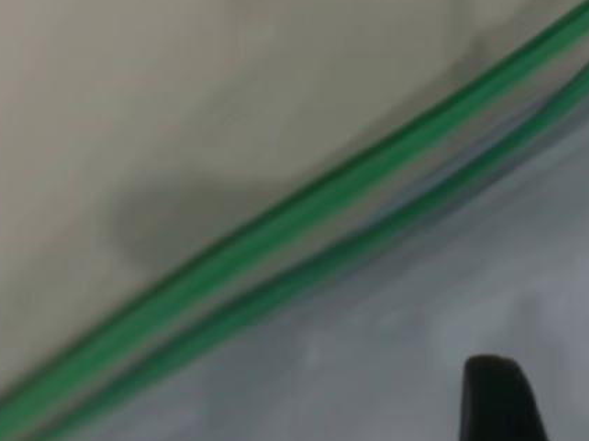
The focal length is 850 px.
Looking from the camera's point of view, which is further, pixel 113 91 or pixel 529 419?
pixel 113 91

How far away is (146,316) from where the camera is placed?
258mm

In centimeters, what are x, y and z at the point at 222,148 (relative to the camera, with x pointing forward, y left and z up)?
(26.8, 2.3, 2.3)

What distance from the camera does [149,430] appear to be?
257 mm

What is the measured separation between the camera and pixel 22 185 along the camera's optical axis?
256mm

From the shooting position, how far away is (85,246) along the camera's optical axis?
0.258 meters

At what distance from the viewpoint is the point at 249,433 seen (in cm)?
25.8

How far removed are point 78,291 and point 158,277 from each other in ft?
0.075

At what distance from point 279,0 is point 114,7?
0.167ft

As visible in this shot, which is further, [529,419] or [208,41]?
[208,41]

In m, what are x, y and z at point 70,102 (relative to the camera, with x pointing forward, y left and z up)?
(0.265, 0.068, 0.036)

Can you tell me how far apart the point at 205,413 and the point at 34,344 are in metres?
0.054

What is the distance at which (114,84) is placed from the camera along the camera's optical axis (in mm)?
268

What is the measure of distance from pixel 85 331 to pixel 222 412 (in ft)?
0.154

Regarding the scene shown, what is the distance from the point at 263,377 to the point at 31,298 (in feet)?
0.236

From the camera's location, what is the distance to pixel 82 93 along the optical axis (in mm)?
266

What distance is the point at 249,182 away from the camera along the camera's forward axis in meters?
0.267

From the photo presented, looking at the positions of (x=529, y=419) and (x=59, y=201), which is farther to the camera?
(x=59, y=201)

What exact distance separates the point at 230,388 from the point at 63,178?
0.263ft

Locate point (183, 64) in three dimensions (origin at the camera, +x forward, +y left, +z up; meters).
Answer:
(0.270, 0.035, 0.049)

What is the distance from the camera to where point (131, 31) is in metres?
0.270
